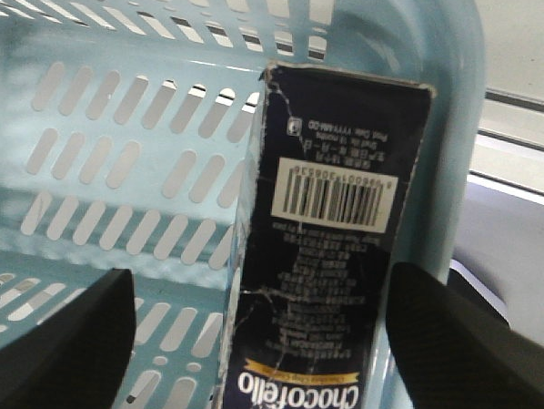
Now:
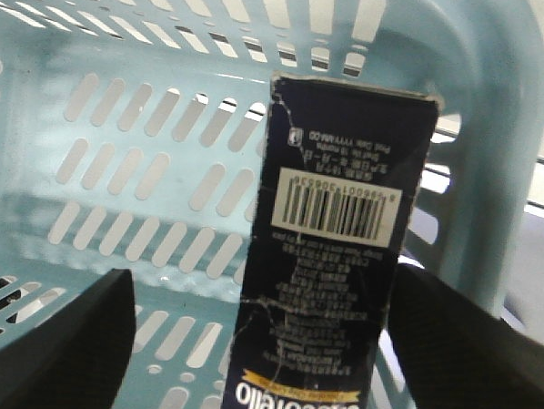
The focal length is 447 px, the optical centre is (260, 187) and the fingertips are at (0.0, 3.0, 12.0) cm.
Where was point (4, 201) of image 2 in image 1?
out of view
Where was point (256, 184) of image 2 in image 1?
[229, 170]
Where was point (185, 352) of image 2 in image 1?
[159, 336]
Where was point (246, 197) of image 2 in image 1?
[219, 182]
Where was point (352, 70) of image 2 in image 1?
[317, 53]
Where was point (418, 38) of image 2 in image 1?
[372, 20]
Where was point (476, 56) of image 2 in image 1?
[422, 37]
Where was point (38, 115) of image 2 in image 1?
[5, 105]
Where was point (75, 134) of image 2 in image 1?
[43, 124]
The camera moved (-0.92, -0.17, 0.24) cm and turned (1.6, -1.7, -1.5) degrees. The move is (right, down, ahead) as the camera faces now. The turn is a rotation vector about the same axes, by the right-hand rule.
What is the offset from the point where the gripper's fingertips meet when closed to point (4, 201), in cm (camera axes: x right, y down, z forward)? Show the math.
In image 1: out of view, so can't triangulate
Estimated depth ≈ 29.2 cm
Right of the camera = (x − centre x) × depth ÷ focal length = (4 − 260) × 29.2 ÷ 447 = -16.7 cm
Down from the camera = (y − centre y) × depth ÷ focal length = (201 − 187) × 29.2 ÷ 447 = 0.9 cm
Offset = (right, down, depth) − fingertips = (-16.7, 0.9, 29.2) − (0.0, 3.0, 12.0) = (-16.7, -2.1, 17.2) cm
Would the fingertips close on that exact spot? no
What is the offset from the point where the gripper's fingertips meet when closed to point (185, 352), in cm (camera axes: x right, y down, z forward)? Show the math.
In image 1: (159, 336)
Lens distortion: small
Corrected for the turn = (159, 336) rotated by (-1.6, 1.7, 1.5) degrees = (168, 346)
Disparity in x = 168 − 185 = -17 px
Pixels from centre = 168 − 260 = -92 px
Depth = (focal length × move right − pixels from centre × move ahead) ÷ disparity = (447 × (-0.92) − (-92) × 0.24) ÷ (-17) = (-411.24 − (-22.08)) ÷ (-17) = -389.16 ÷ (-17) = 22.9 cm
Right of the camera = (x − centre x) × depth ÷ focal length = (185 − 260) × 22.9 ÷ 447 = -3.8 cm
Down from the camera = (y − centre y) × depth ÷ focal length = (352 − 187) × 22.9 ÷ 447 = 8.5 cm
Offset = (right, down, depth) − fingertips = (-3.8, 8.5, 22.9) − (0.0, 3.0, 12.0) = (-3.8, 5.5, 10.9) cm
Would the fingertips close on that exact spot? no
